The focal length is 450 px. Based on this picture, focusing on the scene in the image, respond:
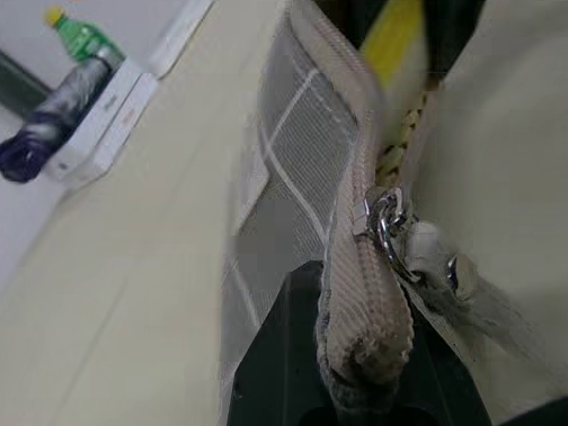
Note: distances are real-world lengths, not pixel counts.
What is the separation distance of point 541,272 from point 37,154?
1.798 ft

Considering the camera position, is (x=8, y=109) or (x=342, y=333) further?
(x=8, y=109)

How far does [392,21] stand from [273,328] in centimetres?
10.2

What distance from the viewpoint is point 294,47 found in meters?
0.127

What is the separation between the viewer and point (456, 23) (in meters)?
0.126

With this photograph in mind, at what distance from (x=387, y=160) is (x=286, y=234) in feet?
0.115

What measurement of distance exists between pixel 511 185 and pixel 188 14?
0.631 m

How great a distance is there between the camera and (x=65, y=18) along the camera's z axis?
2.084 ft

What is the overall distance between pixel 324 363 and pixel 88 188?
0.553 m

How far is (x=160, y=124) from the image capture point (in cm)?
49.6

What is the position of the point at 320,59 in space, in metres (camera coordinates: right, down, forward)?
(0.009, -0.039, 0.115)

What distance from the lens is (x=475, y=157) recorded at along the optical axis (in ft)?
0.511

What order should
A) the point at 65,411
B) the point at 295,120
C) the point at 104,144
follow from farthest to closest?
the point at 104,144
the point at 65,411
the point at 295,120

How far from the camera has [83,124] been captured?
531 mm

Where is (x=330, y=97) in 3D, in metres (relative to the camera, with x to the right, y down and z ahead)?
(0.011, -0.028, 0.110)

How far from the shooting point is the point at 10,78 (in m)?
0.822

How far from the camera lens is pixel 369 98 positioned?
0.326 feet

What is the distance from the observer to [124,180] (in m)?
0.465

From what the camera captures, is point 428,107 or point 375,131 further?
point 428,107

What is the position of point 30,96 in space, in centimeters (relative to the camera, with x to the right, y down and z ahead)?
(-47.1, -21.7, 84.2)

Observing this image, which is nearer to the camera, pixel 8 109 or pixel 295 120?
pixel 295 120

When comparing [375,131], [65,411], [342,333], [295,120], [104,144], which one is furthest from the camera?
[104,144]

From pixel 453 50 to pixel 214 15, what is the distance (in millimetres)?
581
